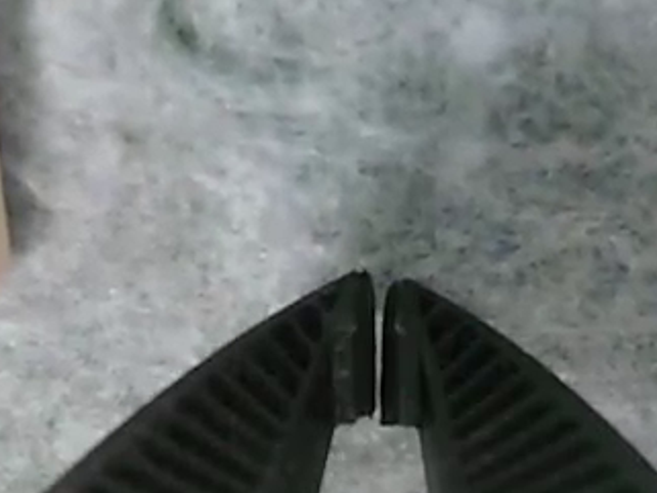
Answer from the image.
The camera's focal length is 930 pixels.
3D dist the spot at 619,401 to the spot at 414,444 (cm): 3
3D dist the spot at 488,246 to the spot at 398,58 (cm): 3
3D dist the spot at 326,115 to the spot at 82,385 (cm): 5
depth of the spot at 398,58 (cm): 11
the spot at 488,246 camera distance (cm): 12
camera depth of the spot at 82,385 (cm): 14
range to the spot at 144,156 (cm): 12
